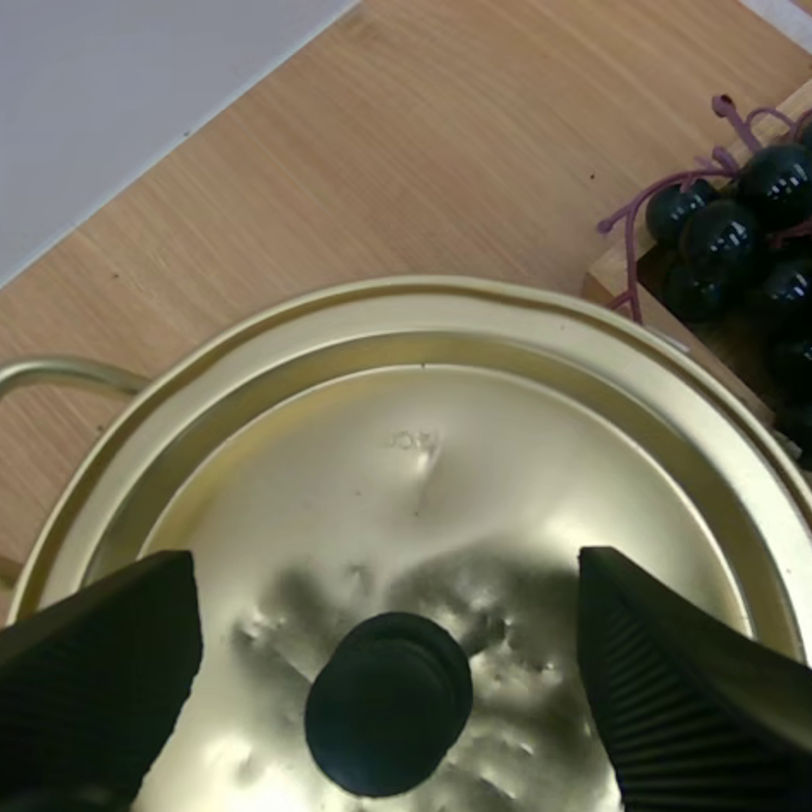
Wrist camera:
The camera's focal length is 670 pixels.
Hey, how wide's the black knob in cm?
Answer:
Something like 2.3 cm.
Estimate, in the real 3D scene, the distance from the black knob seen at <389, 701> to the lid seen at <413, 446>. In cm, please.
Answer:
Estimated: 5.6 cm.
Which is further into the scene, the black knob or the lid seen at <413, 446>?
Answer:
The lid is further.
